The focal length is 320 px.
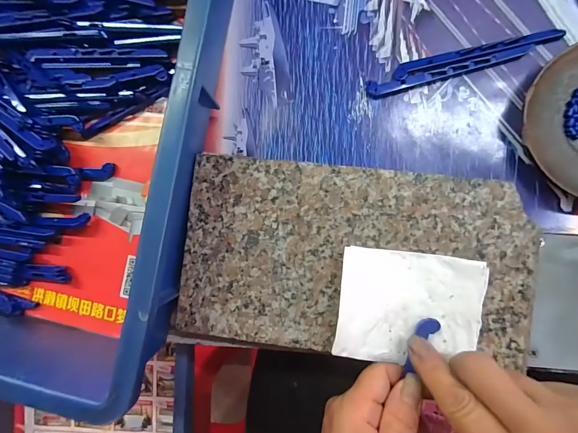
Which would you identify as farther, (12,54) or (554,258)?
(12,54)

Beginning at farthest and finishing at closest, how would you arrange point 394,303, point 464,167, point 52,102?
point 52,102, point 464,167, point 394,303

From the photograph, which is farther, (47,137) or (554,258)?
(47,137)

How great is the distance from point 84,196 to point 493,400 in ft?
1.050

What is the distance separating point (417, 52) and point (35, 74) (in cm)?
30.7

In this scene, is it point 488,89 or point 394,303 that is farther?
point 488,89

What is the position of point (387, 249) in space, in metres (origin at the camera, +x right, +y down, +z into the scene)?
(0.068, 0.023, 0.220)

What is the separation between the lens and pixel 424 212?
0.724 ft

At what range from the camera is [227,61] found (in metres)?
0.263

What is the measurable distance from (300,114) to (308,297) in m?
0.143

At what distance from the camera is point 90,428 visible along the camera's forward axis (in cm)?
45.0

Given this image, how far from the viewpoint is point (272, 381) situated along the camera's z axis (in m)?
0.377

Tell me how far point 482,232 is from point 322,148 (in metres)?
0.128

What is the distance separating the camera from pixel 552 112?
0.229 metres

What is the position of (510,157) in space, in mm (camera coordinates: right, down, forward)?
(165, -44, 237)

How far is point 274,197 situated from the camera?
0.762 feet

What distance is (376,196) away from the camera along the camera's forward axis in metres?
0.224

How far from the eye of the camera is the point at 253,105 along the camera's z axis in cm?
26.1

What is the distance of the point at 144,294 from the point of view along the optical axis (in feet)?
0.608

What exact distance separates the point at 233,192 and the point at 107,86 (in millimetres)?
132

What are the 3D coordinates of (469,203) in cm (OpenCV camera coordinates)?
(12.3, -0.9, 21.7)

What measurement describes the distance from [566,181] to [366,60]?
0.166 meters

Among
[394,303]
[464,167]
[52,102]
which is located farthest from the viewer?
[52,102]
